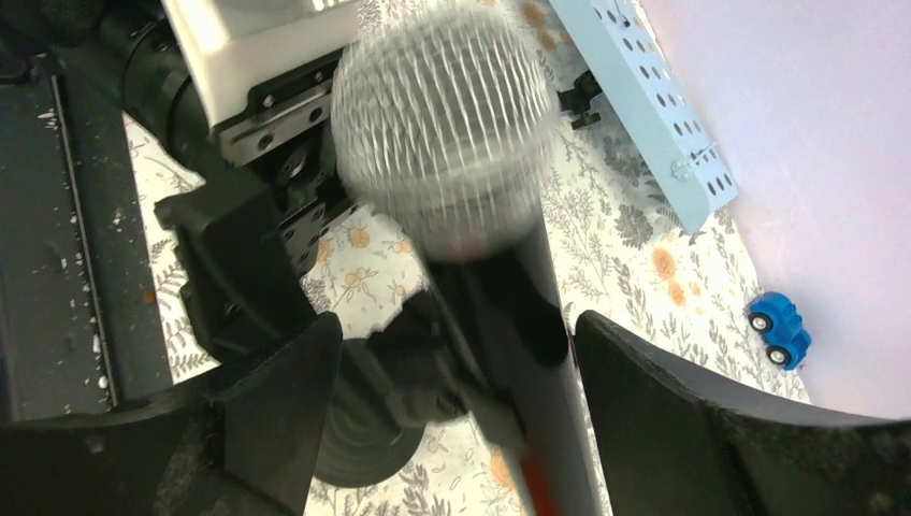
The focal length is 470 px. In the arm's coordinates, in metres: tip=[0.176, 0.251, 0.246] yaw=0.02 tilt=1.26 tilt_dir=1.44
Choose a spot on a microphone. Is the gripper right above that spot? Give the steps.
Microphone: at (444, 118)
Where the gripper would land: (414, 342)
Offset right in the image: about -0.032 m (measured in the arm's xy plane; from this camera angle, the point appears right of the landing spot)
Offset up in the image: about 0.023 m
Image right, in the arm's axes = (cos(yaw), sin(yaw)) = (cos(0.02), sin(0.02)) = (1.000, 0.020)
Image up, in the arm's axes = (-sin(yaw), cos(yaw)) = (-0.020, 1.000)
Move = offset right * image right + offset up * image up = -0.032 * (1.000, 0.020) + 0.023 * (-0.020, 1.000) = (-0.032, 0.022) m
Target = tip + move = (0.176, 0.251) + (-0.032, 0.022) = (0.144, 0.273) m
Length of the move = sqrt((-0.032)^2 + 0.022^2) = 0.039 m
Lined up (within 0.02 m)? 0.039 >= 0.02, so no
